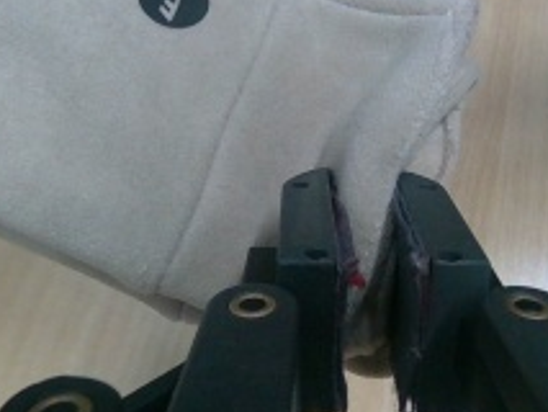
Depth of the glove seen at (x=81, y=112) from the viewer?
0.124 meters
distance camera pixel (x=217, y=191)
0.116 meters
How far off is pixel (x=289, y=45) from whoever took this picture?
0.146 meters
